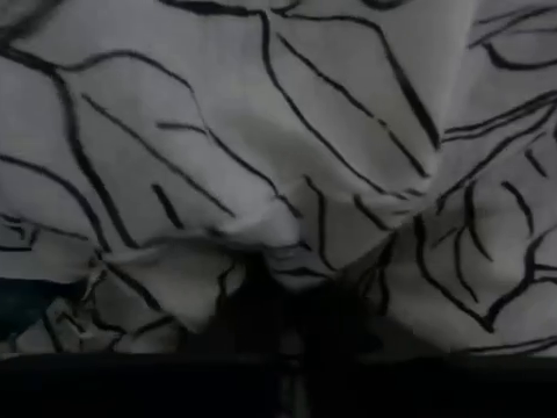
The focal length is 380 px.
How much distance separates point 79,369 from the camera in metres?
0.033

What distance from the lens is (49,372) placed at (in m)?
0.033

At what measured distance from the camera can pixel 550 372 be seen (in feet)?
0.120

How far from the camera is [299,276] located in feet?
0.292

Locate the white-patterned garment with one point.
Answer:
(263, 251)

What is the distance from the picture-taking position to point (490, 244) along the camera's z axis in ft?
0.299

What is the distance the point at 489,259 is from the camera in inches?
3.60

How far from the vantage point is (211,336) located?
0.203ft
